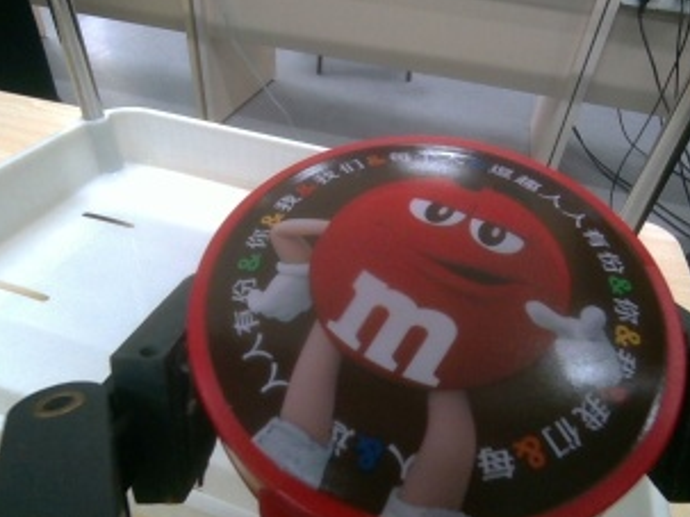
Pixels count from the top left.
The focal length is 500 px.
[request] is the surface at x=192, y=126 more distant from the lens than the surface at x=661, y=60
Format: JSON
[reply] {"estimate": false}
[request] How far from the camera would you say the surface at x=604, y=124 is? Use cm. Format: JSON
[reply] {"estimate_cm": 209.8}
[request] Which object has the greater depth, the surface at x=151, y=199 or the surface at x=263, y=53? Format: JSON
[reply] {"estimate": "surface at x=263, y=53"}
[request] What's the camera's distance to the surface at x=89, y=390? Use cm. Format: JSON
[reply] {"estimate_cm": 6.7}
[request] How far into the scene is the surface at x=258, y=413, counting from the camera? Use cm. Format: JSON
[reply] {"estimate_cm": 6.4}
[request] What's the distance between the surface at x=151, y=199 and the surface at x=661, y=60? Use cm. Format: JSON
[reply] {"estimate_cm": 141.1}
